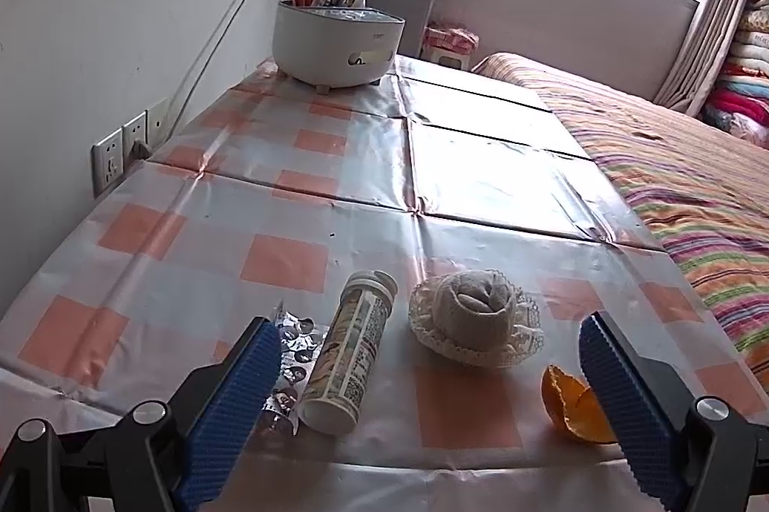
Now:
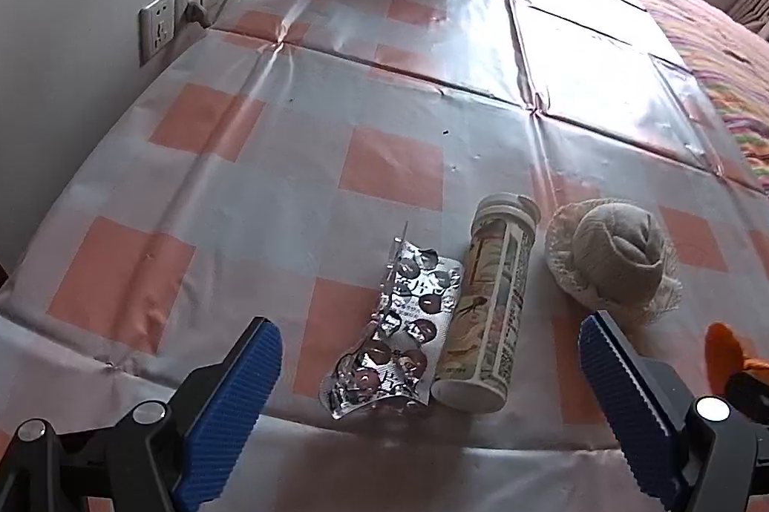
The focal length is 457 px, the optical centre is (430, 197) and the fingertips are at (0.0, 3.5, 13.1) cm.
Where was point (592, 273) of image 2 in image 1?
[447, 328]
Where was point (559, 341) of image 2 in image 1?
[420, 385]
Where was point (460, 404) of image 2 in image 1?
[324, 428]
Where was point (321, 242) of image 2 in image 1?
[224, 315]
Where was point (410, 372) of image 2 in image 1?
[284, 404]
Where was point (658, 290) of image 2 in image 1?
[513, 337]
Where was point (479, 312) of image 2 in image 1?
[332, 353]
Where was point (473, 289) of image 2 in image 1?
[331, 339]
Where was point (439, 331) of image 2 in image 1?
[307, 374]
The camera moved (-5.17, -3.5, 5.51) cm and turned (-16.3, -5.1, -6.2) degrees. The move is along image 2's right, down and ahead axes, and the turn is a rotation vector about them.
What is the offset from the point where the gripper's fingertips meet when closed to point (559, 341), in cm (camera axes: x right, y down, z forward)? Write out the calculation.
Match in image 1: (420, 385)
Lens distortion: too large to triangulate
Depth by eye ≈ 20.3 cm
Right of the camera ≈ 6.1 cm
Down from the camera ≈ 6.9 cm
From the fingertips = (right, down, depth) - fingertips = (6.1, 6.9, 20.3) - (0.0, 3.5, 13.1) = (6.1, 3.4, 7.2) cm
Between the fingers? no
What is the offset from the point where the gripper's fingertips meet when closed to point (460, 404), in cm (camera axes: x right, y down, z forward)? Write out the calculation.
Match in image 1: (324, 428)
Lens distortion: too large to triangulate
Depth by eye ≈ 16.3 cm
Right of the camera ≈ 1.2 cm
Down from the camera ≈ 8.0 cm
From the fingertips = (right, down, depth) - fingertips = (1.2, 8.0, 16.3) - (0.0, 3.5, 13.1) = (1.2, 4.5, 3.2) cm
Between the fingers? no
